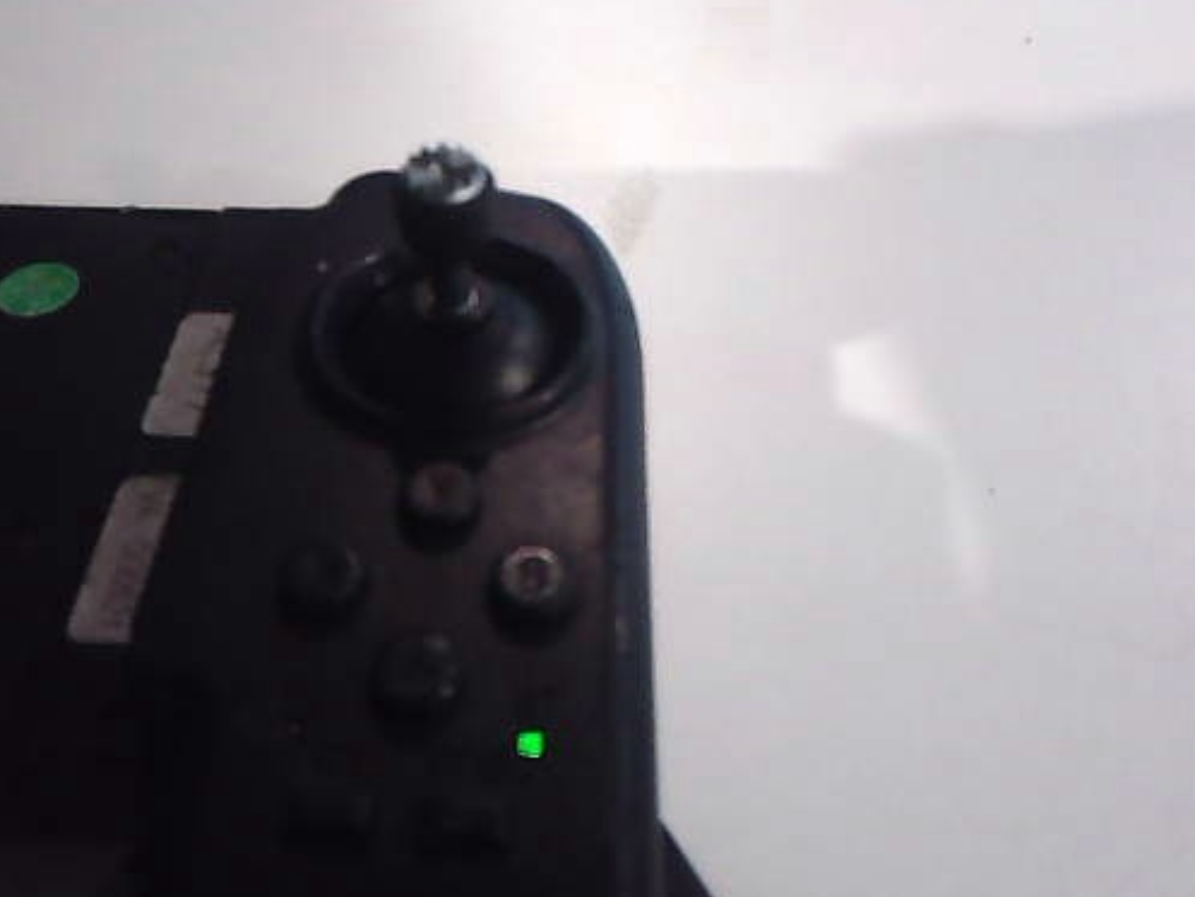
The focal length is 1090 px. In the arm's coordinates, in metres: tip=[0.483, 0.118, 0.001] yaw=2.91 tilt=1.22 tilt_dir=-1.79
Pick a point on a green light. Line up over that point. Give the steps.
Green light: pixel (530, 746)
Where the gripper would land: (411, 833)
Offset right in the image ≈ 0.011 m
Offset up in the image ≈ 0.003 m
Image right, in the arm's axes = (cos(yaw), sin(yaw)) = (cos(2.91), sin(2.91)) = (-0.973, 0.230)
Image up, in the arm's axes = (-sin(yaw), cos(yaw)) = (-0.230, -0.973)
Move = offset right * image right + offset up * image up = 0.011 * (-0.973, 0.230) + 0.003 * (-0.230, -0.973) = (-0.011, 0.000) m
New position = tip + move = (0.483, 0.118) + (-0.011, 0.000) = (0.472, 0.118) m
Length of the move = sqrt((-0.011)^2 + 0.000^2) = 0.011 m
Lined up to begin with (within 0.02 m)? 0.011 < 0.02, so yes
